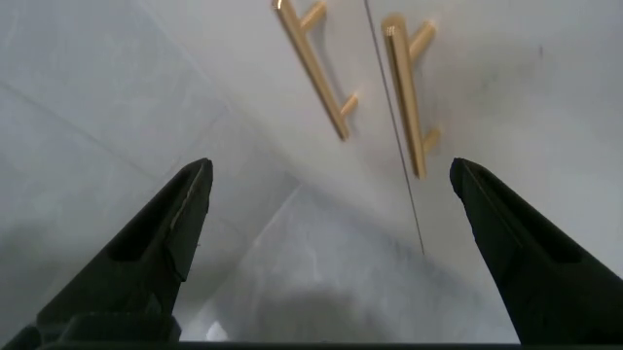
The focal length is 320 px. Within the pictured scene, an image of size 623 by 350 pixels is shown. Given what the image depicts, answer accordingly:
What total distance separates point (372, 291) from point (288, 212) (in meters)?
0.324

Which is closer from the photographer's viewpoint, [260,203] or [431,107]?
[431,107]

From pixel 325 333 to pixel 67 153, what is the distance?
65.0 cm

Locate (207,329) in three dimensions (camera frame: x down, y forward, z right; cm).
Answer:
(42.3, 87.7, -27.9)

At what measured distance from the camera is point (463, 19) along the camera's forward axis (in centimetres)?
16.5

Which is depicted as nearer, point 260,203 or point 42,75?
point 42,75

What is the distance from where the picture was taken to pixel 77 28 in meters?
0.450

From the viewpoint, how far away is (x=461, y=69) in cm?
19.1

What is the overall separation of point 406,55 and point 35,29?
0.499 metres

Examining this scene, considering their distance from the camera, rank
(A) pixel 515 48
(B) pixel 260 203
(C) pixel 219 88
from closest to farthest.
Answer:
1. (A) pixel 515 48
2. (C) pixel 219 88
3. (B) pixel 260 203

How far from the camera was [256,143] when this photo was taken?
0.774m

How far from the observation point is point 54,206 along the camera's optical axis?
530mm

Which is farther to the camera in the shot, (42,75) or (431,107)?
(42,75)

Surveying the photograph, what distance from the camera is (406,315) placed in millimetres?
717

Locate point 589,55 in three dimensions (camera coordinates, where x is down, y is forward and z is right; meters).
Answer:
(-0.053, 0.139, 0.123)

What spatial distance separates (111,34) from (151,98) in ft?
0.373

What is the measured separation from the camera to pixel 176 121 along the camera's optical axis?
0.610m

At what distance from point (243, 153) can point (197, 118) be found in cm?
15.3

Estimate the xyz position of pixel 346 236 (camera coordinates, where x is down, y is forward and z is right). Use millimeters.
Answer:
(162, 843, 97)

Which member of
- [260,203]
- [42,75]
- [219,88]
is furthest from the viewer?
[260,203]

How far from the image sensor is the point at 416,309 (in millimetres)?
713

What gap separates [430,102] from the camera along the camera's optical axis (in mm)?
235

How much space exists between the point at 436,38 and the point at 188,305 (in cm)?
90.3
